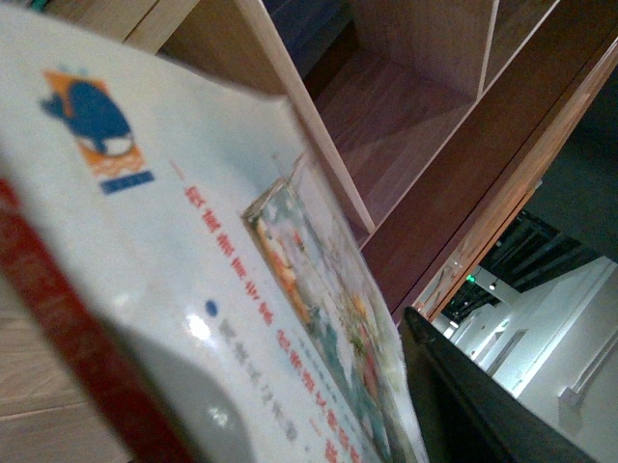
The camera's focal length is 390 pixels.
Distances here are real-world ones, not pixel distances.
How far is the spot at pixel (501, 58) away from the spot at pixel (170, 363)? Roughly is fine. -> The segment joining the spot at pixel (501, 58) and the spot at pixel (170, 363) has a length of 84 cm.
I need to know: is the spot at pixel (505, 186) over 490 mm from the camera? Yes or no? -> Yes
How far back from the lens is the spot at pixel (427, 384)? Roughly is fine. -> Measured from the camera, the spot at pixel (427, 384) is 8 cm away.
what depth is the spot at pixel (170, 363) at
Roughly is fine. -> The spot at pixel (170, 363) has a depth from the camera of 6 cm.
